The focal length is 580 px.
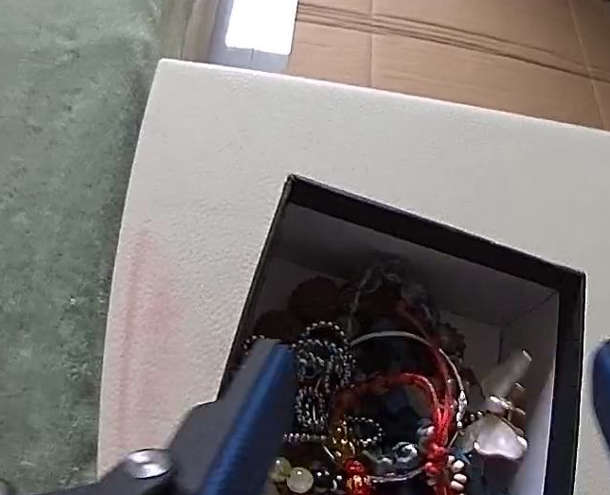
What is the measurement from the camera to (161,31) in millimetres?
290

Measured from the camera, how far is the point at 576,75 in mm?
921

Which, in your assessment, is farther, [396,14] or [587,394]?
[396,14]

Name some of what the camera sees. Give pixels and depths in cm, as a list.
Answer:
- bed (38, 70): 23.8 cm
- open black box (564, 449): 15.3 cm

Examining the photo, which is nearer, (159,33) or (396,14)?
(159,33)

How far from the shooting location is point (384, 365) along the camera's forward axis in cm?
18.7

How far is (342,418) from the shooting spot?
18.0 centimetres

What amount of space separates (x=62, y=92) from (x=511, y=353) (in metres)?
0.214

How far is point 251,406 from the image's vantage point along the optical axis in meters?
0.098

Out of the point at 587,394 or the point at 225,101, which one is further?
the point at 225,101

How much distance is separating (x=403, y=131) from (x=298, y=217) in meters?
0.099

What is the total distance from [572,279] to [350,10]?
0.819m

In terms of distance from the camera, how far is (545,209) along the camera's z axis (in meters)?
0.253

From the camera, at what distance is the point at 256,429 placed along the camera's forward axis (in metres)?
0.097

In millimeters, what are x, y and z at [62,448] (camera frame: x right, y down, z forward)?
(-86, 69, 182)

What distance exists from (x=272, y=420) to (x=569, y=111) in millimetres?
928

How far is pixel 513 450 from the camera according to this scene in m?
0.166

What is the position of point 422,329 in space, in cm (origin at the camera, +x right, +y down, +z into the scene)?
(3.7, 2.7, 18.2)
